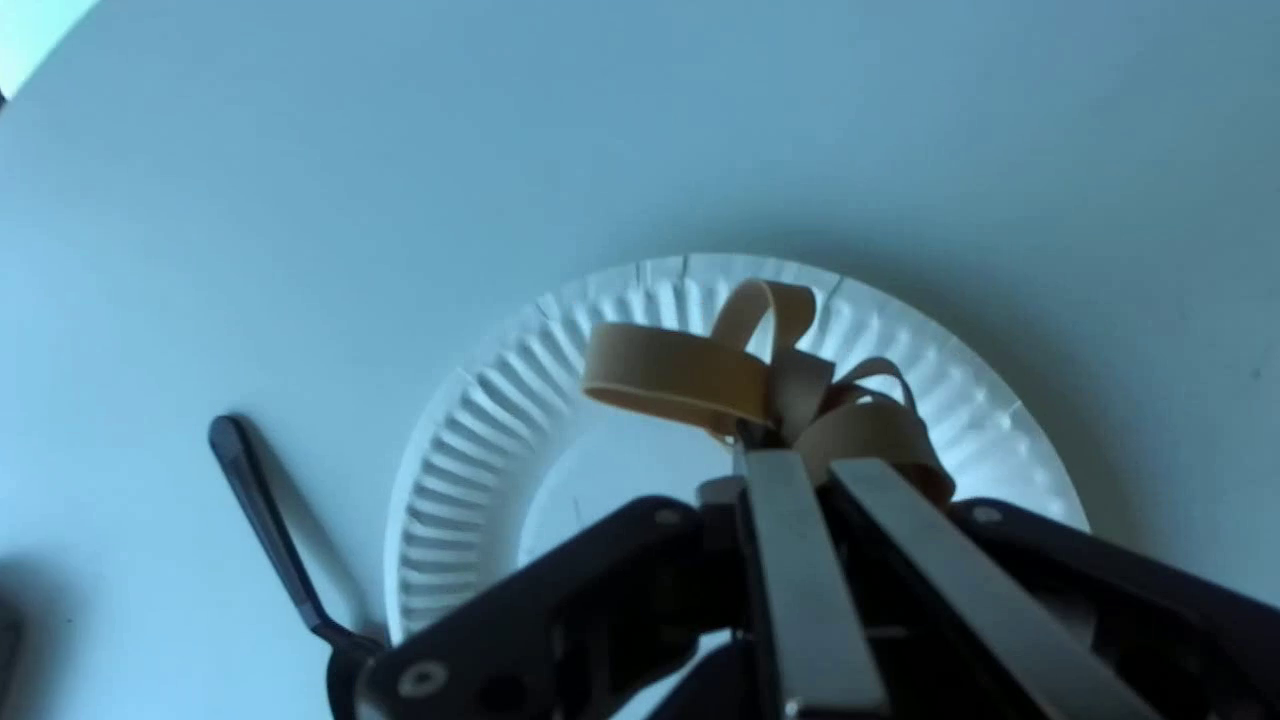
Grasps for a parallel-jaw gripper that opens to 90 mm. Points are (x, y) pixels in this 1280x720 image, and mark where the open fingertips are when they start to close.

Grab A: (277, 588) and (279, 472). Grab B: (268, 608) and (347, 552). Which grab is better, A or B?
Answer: B

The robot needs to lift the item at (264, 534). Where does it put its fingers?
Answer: [[255, 559], [312, 516]]

